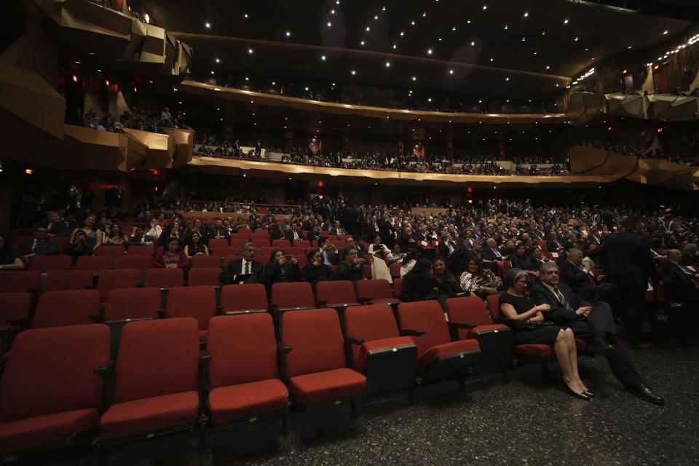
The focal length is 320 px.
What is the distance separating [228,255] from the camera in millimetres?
5320

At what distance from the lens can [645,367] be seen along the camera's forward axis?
2926mm

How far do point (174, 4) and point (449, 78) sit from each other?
566 inches

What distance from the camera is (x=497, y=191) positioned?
19.8m

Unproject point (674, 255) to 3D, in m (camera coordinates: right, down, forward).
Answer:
(3.78, 0.26, 3.77)

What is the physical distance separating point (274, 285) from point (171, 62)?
9744mm

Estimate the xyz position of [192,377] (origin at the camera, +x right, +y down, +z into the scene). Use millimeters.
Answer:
(-930, 856, 1921)

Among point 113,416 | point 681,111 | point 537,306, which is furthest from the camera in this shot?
point 681,111

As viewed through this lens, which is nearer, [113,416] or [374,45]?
[113,416]

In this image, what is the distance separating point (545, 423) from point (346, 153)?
1811 centimetres

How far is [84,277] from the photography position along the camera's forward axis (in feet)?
11.0

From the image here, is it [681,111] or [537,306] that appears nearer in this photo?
[537,306]

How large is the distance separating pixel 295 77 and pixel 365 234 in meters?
14.6

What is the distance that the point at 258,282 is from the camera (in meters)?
3.57

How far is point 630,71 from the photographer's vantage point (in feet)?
55.2

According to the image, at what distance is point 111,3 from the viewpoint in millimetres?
8742

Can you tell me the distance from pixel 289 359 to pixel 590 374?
8.46 feet

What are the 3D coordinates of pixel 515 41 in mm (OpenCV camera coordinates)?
(8108, -9314, 15797)

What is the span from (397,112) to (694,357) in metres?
16.3

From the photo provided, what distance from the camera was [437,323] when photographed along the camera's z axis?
2666 millimetres

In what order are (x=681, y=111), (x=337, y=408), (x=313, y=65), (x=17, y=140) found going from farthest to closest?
1. (x=313, y=65)
2. (x=681, y=111)
3. (x=17, y=140)
4. (x=337, y=408)

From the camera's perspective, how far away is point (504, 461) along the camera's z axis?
5.44 feet

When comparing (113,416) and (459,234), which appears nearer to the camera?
(113,416)
